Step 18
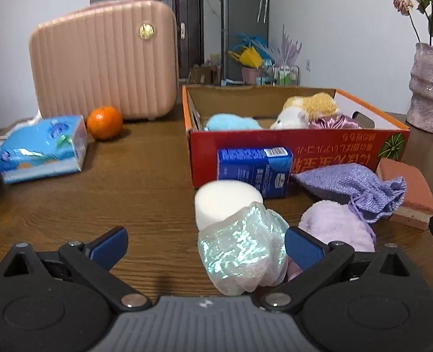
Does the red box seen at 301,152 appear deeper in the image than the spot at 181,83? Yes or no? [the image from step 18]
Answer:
no
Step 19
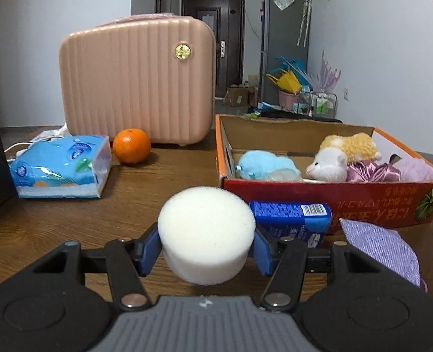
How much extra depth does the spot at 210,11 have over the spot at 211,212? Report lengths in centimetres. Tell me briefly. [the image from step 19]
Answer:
Around 368.8 centimetres deeper.
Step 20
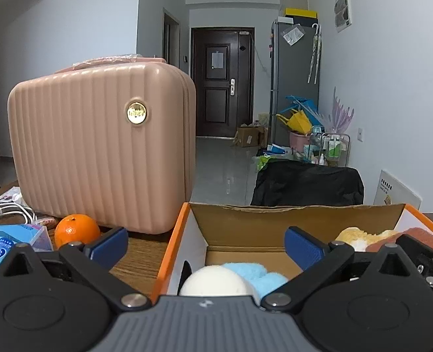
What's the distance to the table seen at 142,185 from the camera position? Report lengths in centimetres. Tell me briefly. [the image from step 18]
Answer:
Close to 28.7 centimetres.
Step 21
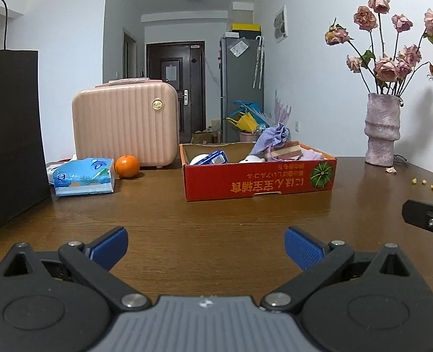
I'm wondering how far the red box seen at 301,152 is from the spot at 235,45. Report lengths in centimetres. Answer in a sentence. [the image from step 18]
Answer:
My estimate is 274.6 centimetres.
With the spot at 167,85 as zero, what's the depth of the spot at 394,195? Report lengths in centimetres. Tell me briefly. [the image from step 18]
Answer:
Estimated -26.7 centimetres.
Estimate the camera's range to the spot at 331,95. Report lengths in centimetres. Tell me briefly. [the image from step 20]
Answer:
212.3 centimetres or so.
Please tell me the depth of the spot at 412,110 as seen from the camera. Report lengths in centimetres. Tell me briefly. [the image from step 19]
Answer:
86.4 centimetres or so.
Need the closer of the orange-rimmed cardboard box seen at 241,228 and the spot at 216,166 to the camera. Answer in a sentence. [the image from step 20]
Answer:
It looks like the orange-rimmed cardboard box seen at 241,228 is nearer.
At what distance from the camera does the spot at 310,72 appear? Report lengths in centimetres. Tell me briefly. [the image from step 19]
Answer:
Close to 248.4 centimetres.
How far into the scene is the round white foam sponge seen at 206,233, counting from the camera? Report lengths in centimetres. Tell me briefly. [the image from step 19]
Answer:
12.3 centimetres.
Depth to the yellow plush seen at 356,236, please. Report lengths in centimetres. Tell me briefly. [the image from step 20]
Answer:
24.0 centimetres, roughly.
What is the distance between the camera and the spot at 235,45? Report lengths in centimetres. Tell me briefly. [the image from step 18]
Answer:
Estimated at 257.3 centimetres.
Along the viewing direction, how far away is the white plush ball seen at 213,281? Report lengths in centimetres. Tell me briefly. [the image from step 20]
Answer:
Maybe 17.2 centimetres.
